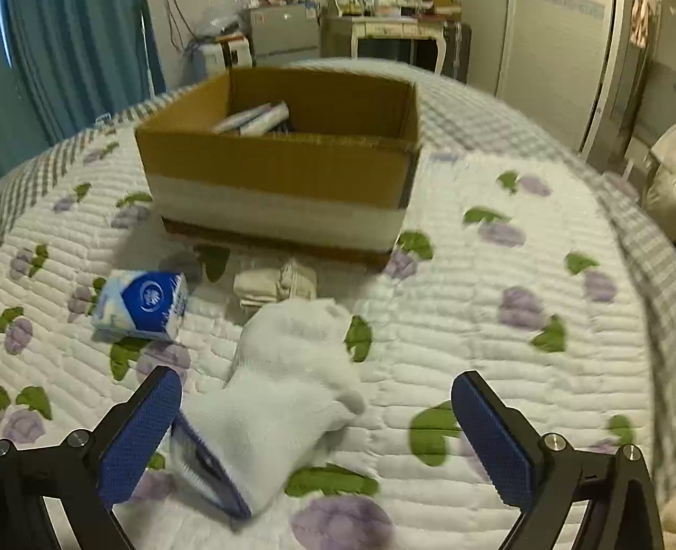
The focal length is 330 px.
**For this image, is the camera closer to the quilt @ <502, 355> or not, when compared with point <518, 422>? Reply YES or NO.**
NO.

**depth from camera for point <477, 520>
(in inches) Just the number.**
5.0

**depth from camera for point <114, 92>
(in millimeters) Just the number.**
1467

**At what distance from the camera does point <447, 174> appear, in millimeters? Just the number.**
352

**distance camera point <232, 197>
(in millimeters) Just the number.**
227

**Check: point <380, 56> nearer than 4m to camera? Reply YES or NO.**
YES.

